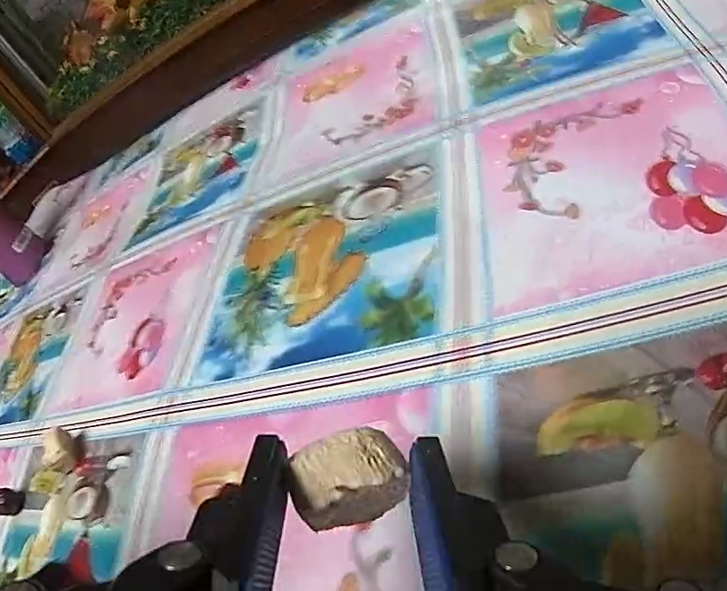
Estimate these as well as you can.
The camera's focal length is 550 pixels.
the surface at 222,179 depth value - 39.6cm.
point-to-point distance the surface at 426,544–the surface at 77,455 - 24.4cm.
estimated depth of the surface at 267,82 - 44.0cm.
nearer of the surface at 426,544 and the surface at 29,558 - The surface at 426,544.
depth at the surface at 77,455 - 26.5cm.
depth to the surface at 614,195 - 20.1cm.
